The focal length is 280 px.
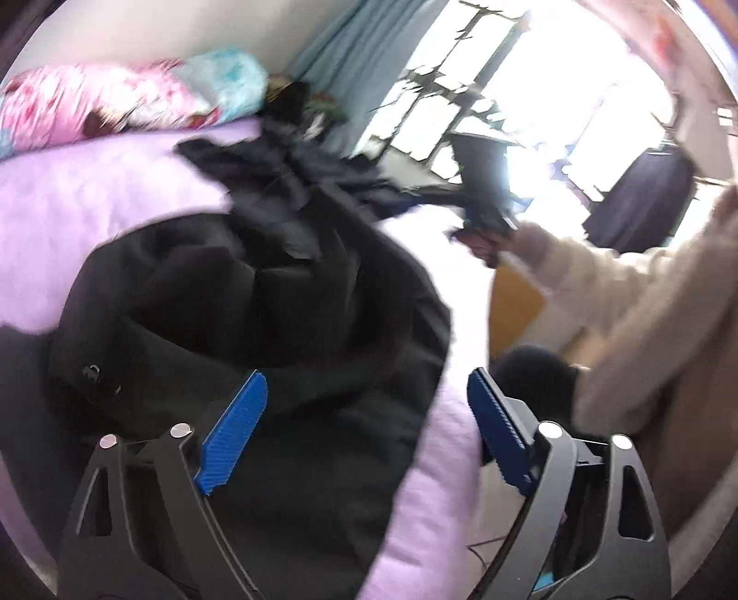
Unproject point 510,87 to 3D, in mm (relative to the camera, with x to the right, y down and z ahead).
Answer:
(785, -1167, 1068)

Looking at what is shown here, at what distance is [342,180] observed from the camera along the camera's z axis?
70.4cm

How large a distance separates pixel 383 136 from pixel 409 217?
856 millimetres

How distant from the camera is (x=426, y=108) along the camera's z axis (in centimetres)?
126.5

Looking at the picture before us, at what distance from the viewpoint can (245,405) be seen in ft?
0.300

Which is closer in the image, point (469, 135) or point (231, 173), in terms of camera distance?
point (469, 135)

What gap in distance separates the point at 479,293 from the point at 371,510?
25.55 inches

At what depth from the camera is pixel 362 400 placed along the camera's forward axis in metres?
0.268

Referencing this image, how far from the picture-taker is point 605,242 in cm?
107.0

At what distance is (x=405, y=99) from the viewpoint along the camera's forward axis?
1.209 meters

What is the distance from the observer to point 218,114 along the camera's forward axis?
0.695 m

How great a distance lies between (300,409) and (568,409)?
411mm

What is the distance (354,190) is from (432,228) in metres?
0.265

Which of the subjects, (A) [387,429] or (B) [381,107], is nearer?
(A) [387,429]

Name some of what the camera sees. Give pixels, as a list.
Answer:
- fuzzy lilac bed (82, 185)

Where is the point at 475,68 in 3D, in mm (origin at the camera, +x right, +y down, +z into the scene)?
(604, -1281, 1080)

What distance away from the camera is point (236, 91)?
701mm

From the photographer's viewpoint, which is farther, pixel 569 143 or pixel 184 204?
pixel 569 143
